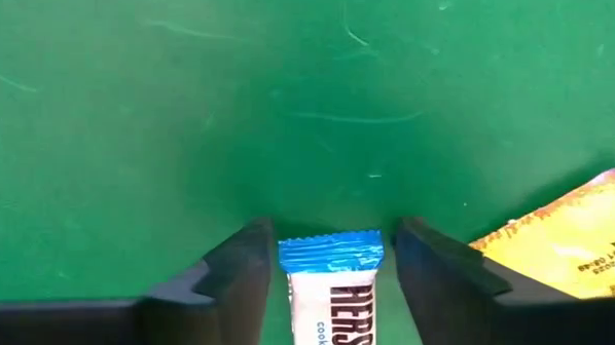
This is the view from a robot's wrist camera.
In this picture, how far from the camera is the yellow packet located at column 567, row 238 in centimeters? About 9.6cm
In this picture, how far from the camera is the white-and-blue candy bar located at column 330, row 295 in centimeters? About 9.7cm
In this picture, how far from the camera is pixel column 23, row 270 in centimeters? About 11.2cm
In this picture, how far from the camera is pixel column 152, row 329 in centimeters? About 3.5cm
